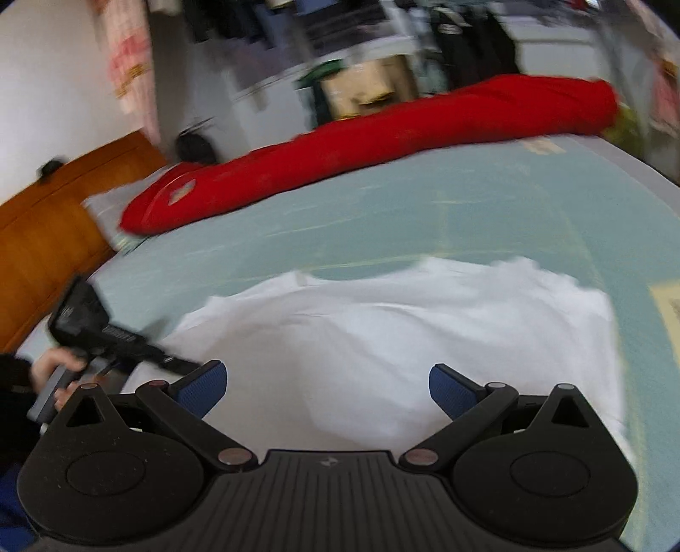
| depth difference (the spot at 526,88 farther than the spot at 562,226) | 0.251 m |
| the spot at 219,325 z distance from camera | 0.311 m |
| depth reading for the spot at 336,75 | 1.487 m |
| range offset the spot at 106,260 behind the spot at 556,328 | 0.940 m |
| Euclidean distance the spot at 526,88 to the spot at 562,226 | 0.525 m |
